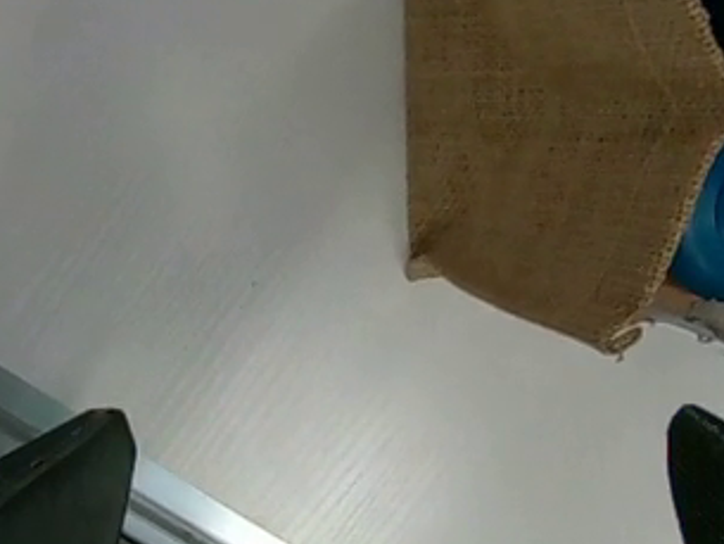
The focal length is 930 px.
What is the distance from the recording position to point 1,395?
347mm

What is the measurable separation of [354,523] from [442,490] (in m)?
0.040

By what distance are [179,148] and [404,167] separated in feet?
0.286

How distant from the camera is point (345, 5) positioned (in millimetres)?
353

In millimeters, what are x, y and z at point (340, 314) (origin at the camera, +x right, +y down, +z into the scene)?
(-8, 17, 373)

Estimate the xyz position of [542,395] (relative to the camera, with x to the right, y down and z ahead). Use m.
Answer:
(0.079, 0.054, 0.401)

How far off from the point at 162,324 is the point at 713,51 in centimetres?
22.2

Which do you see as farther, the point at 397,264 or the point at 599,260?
the point at 397,264

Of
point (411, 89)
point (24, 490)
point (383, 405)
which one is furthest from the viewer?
point (383, 405)

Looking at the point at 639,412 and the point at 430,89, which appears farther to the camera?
the point at 639,412

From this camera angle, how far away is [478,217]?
33.3 cm

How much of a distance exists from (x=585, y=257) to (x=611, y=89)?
0.051 m

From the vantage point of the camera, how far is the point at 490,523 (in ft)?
1.330

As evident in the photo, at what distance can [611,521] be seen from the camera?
16.55 inches

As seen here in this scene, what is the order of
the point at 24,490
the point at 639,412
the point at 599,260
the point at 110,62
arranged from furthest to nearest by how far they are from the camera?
the point at 639,412 → the point at 110,62 → the point at 599,260 → the point at 24,490

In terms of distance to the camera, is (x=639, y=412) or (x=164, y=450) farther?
(x=639, y=412)

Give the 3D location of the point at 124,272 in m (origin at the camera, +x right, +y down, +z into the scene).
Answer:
(-0.089, 0.000, 0.350)

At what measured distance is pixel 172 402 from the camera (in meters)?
0.362

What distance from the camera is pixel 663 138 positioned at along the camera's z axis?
0.246m

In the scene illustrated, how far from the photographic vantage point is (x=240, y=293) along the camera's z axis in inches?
14.24

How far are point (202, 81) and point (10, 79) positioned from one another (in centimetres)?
6.7

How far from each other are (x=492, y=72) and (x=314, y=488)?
0.595 ft

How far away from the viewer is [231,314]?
1.189 feet
